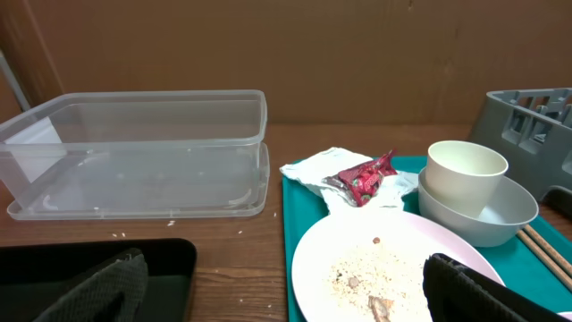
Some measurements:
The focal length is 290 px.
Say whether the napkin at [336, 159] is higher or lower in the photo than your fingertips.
Higher.

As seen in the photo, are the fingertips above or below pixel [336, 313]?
Above.

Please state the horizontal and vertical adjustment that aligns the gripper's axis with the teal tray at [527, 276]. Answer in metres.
Right by 0.237 m; down by 0.155 m.

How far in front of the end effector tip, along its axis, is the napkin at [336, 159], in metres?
Approximately 0.311 m.

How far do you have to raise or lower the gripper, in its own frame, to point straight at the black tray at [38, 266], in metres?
Down by 0.132 m.

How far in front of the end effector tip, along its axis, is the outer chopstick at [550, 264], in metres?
Approximately 0.148 m.

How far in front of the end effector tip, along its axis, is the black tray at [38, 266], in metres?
Approximately 0.125 m.

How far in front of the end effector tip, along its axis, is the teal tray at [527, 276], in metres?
Approximately 0.135 m.

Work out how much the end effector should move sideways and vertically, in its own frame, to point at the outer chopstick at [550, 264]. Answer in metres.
Right by 0.269 m; down by 0.151 m.

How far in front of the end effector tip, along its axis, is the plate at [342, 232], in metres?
Approximately 0.182 m.

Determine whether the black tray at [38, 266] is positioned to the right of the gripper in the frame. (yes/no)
No.

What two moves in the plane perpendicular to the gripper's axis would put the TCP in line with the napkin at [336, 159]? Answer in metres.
Right by 0.070 m; down by 0.111 m.

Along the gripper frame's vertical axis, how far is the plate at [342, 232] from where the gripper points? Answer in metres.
Down by 0.138 m.

